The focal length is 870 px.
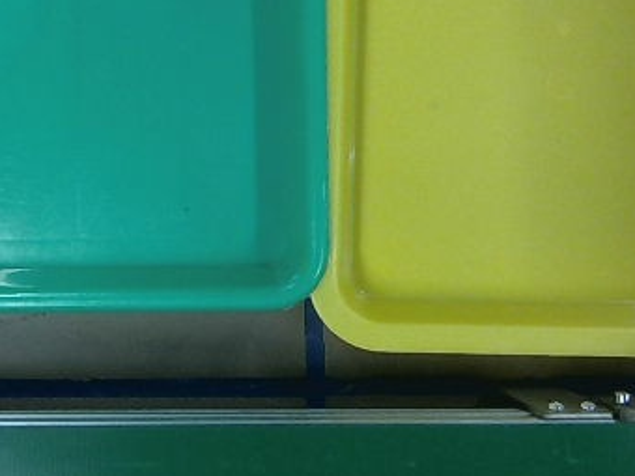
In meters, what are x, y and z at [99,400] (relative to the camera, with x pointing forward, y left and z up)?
(0.438, 0.110, -0.082)

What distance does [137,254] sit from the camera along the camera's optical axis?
1.418 feet

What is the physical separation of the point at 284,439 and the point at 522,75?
22.0 centimetres

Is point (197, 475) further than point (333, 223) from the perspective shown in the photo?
No

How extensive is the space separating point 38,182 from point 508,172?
0.784ft

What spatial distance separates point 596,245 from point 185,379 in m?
0.222

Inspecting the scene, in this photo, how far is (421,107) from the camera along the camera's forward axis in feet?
1.463

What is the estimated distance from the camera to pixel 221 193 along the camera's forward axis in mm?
434

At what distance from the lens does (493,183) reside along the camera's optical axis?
0.451 meters

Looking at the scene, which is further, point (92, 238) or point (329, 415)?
point (92, 238)

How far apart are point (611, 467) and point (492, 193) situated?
143mm

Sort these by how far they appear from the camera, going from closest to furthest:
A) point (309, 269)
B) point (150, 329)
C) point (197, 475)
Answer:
point (197, 475)
point (309, 269)
point (150, 329)

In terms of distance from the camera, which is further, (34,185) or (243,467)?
(34,185)

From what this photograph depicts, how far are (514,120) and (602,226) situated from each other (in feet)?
0.234

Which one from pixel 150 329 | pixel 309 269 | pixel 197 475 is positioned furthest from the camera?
pixel 150 329

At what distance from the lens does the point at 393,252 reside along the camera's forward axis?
0.448 meters

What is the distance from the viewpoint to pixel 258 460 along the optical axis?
1.239 feet

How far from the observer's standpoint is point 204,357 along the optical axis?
1.455ft

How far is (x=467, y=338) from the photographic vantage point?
425mm

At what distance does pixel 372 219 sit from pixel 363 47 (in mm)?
88

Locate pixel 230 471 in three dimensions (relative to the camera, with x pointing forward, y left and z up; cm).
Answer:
(37.7, 3.8, -10.0)

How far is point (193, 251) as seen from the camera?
434 millimetres

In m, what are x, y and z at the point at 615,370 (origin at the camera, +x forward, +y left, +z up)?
(0.463, -0.154, -0.069)
